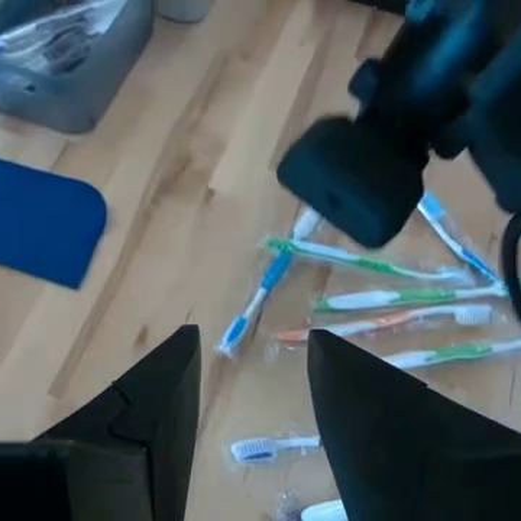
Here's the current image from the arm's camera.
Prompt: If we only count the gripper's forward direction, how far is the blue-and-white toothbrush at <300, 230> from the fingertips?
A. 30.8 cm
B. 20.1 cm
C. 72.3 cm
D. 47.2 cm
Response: A

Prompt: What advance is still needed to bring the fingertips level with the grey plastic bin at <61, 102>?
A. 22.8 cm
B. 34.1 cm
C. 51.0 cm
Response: B

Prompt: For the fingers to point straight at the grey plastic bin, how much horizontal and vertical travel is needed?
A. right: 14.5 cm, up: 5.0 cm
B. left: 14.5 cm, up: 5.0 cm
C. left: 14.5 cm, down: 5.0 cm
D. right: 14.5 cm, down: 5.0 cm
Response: B

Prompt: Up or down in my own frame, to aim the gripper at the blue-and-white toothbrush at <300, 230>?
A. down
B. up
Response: A

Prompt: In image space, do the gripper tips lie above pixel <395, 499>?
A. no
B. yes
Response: B

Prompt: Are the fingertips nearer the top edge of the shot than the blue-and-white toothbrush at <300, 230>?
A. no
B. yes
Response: A

